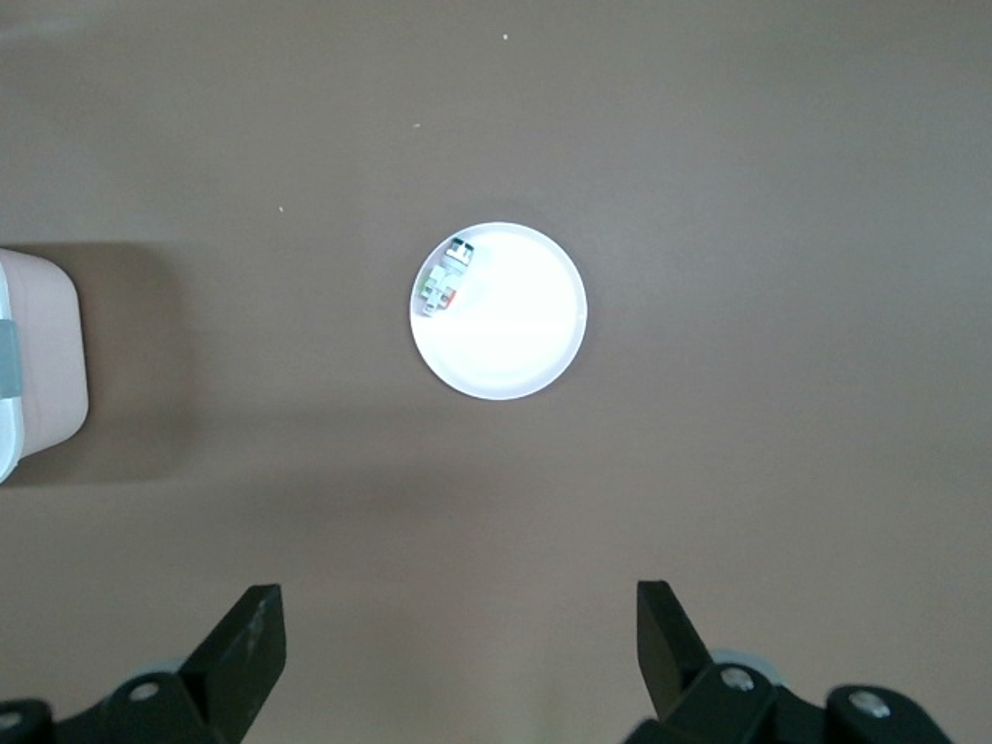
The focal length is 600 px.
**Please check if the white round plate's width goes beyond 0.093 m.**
Yes.

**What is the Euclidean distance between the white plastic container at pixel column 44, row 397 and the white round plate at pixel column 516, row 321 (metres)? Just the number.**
0.460

